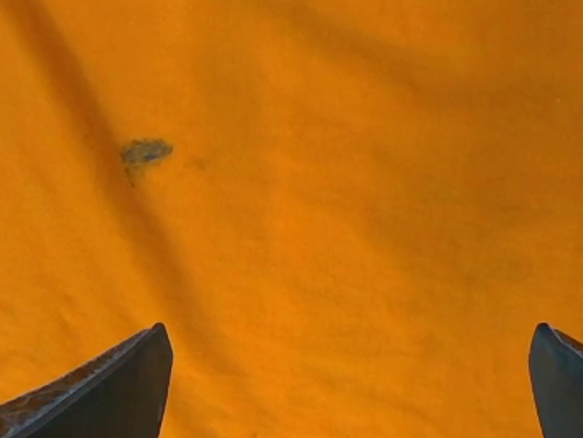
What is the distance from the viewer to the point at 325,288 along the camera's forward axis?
8.86 inches

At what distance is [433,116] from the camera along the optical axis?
0.20m

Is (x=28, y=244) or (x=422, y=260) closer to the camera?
(x=422, y=260)

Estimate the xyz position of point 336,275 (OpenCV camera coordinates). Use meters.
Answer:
(0.016, 0.020, 0.222)

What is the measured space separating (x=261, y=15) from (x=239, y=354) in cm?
12.1

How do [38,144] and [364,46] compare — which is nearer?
[364,46]

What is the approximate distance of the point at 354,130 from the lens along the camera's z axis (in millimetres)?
208

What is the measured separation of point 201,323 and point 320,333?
4.7 centimetres

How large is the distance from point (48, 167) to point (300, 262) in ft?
0.34

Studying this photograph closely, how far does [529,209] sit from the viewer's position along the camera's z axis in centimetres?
19.4

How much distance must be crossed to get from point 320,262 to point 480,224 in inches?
2.22

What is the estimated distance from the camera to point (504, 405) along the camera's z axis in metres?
0.21

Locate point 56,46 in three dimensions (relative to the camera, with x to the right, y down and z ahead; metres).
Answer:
(-0.082, -0.061, 0.240)

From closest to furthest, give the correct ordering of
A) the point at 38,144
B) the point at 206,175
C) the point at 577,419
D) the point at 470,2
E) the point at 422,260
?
1. the point at 577,419
2. the point at 470,2
3. the point at 422,260
4. the point at 206,175
5. the point at 38,144

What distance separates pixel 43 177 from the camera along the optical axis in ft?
0.84

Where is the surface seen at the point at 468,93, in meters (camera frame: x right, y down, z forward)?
(0.054, -0.038, 0.193)

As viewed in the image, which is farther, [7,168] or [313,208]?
[7,168]

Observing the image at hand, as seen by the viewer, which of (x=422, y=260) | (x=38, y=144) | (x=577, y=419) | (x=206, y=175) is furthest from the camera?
(x=38, y=144)

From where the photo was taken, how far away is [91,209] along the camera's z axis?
25.2 centimetres

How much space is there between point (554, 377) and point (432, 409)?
100mm

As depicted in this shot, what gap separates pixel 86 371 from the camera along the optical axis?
0.390ft

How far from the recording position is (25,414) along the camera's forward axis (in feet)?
0.32

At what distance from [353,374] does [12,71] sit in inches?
6.58
